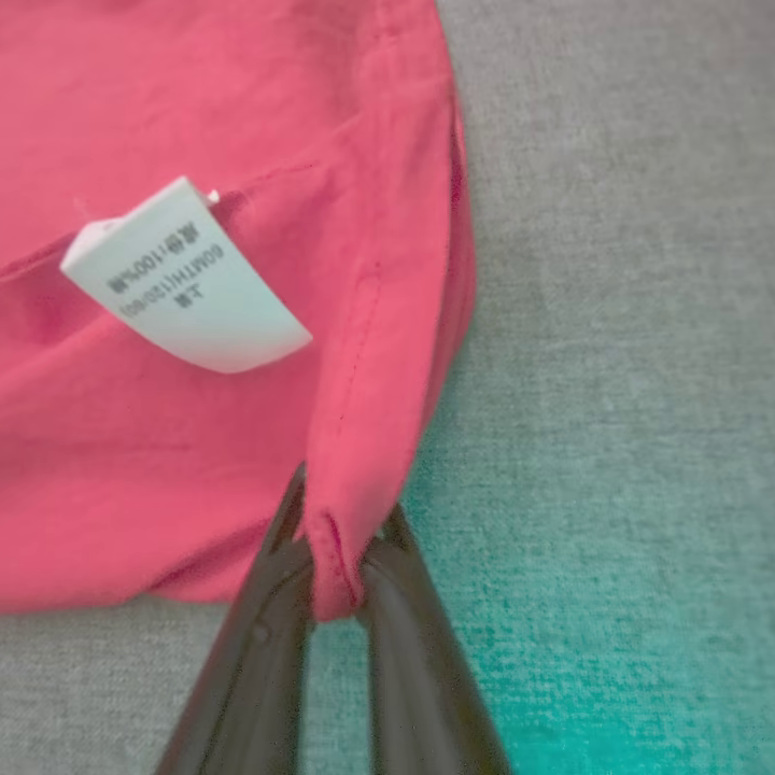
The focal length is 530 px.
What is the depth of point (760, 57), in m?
0.122
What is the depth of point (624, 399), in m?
0.100
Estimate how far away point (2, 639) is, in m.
0.109
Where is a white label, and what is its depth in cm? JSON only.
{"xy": [185, 279], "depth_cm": 8.9}
